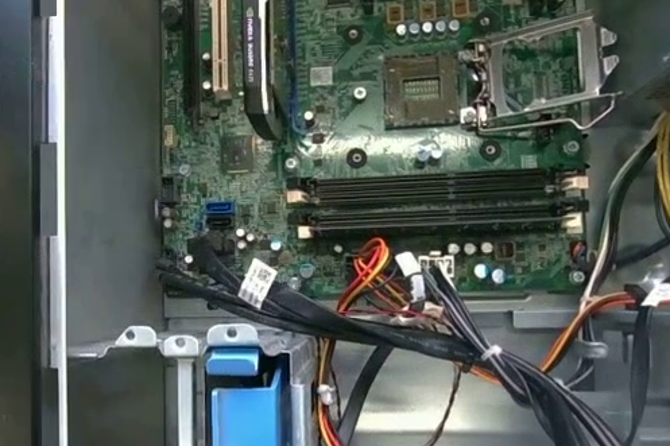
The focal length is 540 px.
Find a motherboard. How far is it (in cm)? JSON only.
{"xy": [356, 96], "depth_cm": 31.3}
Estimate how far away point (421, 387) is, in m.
0.32
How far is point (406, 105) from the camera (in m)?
0.31
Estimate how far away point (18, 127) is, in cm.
17.6
